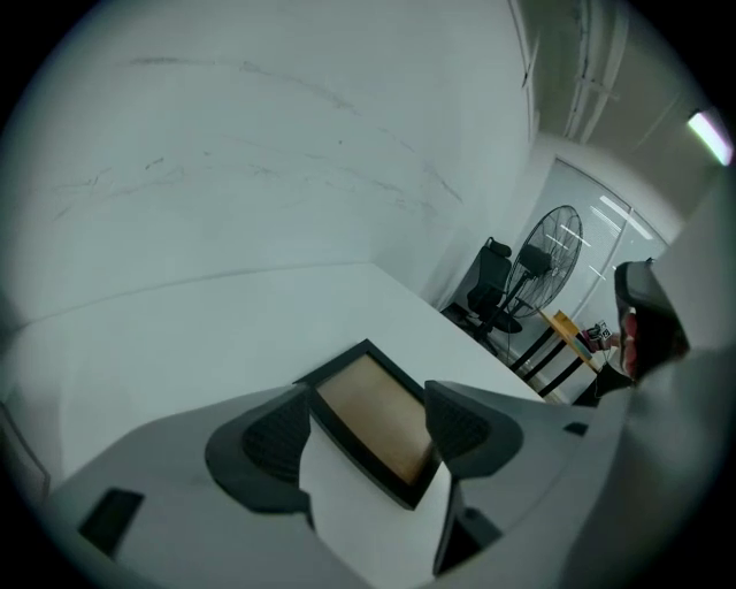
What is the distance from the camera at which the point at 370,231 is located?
440 millimetres

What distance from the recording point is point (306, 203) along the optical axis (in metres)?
0.282

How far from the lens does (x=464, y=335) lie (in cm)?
35.0

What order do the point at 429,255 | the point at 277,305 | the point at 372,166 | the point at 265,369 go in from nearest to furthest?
the point at 265,369
the point at 277,305
the point at 372,166
the point at 429,255

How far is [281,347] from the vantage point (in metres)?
0.202

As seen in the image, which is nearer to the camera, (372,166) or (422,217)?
(372,166)

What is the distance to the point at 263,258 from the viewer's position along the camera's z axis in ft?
0.944

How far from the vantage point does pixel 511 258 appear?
1.832 m

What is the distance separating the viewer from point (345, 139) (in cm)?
24.8

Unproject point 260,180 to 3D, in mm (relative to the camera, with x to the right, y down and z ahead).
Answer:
(-161, -173, 207)

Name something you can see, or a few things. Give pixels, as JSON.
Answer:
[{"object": "fan", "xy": [553, 251]}]

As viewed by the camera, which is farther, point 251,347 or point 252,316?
point 252,316

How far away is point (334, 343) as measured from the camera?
9.43 inches

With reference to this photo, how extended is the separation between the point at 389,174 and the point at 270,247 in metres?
0.312

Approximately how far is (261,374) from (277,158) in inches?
11.69

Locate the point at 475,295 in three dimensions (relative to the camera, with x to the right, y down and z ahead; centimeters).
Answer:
(114.8, -0.2, 168.6)

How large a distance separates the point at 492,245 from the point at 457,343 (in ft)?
6.710

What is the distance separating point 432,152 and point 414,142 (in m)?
0.098
